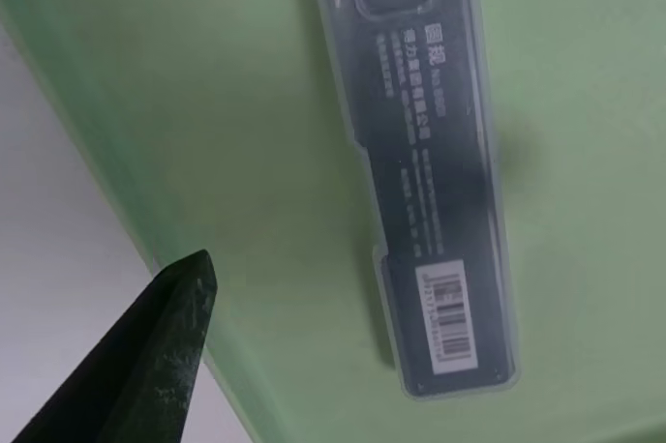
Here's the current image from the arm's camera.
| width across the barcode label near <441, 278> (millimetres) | 13 |
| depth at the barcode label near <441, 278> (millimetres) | 169 |
